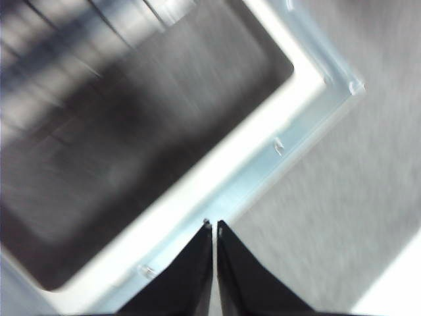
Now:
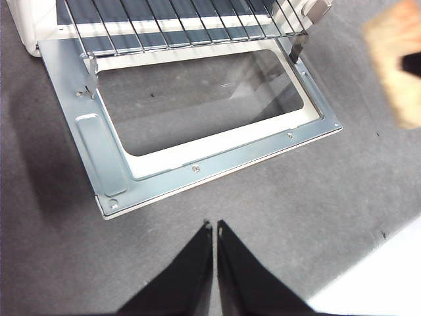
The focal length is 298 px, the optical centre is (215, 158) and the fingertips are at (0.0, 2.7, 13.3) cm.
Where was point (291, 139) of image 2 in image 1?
[282, 151]
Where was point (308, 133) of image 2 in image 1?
[306, 125]
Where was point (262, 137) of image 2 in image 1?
[235, 172]
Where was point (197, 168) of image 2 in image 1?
[150, 270]
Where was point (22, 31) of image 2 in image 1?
out of view
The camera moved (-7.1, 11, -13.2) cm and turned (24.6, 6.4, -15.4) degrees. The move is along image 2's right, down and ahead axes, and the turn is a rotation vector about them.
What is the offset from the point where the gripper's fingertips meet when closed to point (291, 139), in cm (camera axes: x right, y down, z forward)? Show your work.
Match in image 1: (282, 151)
Lens distortion: small
Corrected for the turn = (282, 151) rotated by (-24.6, -6.4, 15.4) degrees = (234, 299)
Shift in y = 299 - 139 = 160 px
Pixels from centre = 299 - 158 = 141 px
Depth = (focal length * move down - pixels from centre * move ahead) / shift = (298 * 11 - 141 * (-13.2)) / 160 = (3278 - (-1861.2)) / 160 = 5139.2 / 160 = 32.1 cm
Right of the camera = (x - centre x) * depth / focal length = (291 - 215) * 32.1 / 298 = 8.2 cm
Down from the camera = (y - centre y) * depth / focal length = (139 - 158) * 32.1 / 298 = -2.0 cm
From the fingertips = (right, down, depth) - fingertips = (8.2, -2.0, 32.1) - (0.0, 2.7, 13.3) = (8.2, -4.7, 18.8) cm
Between the fingers? no
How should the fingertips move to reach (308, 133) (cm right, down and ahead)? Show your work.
Match in image 1: (306, 125)
Lens distortion: small
Corrected for the turn = (306, 125) rotated by (-24.6, -6.4, 15.4) degrees = (263, 277)
Shift in y = 277 - 133 = 144 px
Pixels from centre = 277 - 158 = 119 px
Depth = (focal length * move down - pixels from centre * move ahead) / shift = (298 * 11 - 119 * (-13.2)) / 144 = (3278 - (-1570.8)) / 144 = 4848.8 / 144 = 33.7 cm
Right of the camera = (x - centre x) * depth / focal length = (308 - 215) * 33.7 / 298 = 10.5 cm
Down from the camera = (y - centre y) * depth / focal length = (133 - 158) * 33.7 / 298 = -2.8 cm
From the fingertips = (right, down, depth) - fingertips = (10.5, -2.8, 33.7) - (0.0, 2.7, 13.3) = (10.5, -5.5, 20.4) cm
Between the fingers? no
